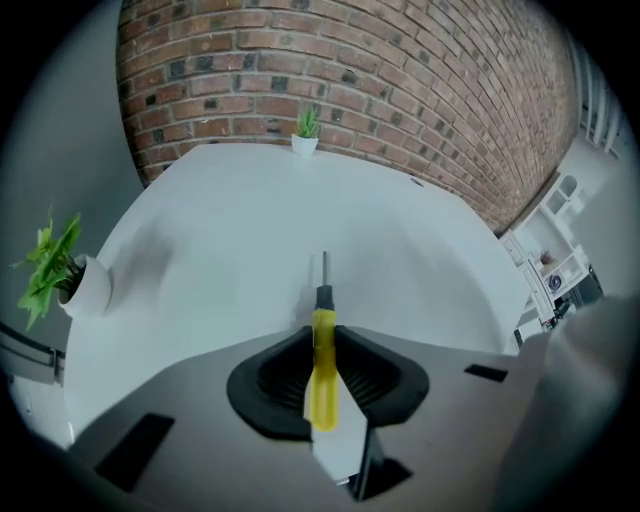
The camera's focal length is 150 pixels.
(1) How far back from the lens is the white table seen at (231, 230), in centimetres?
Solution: 15.9 centimetres
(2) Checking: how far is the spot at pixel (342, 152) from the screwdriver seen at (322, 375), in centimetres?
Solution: 54.2 centimetres
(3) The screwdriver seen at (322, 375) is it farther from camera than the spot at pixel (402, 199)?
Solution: no
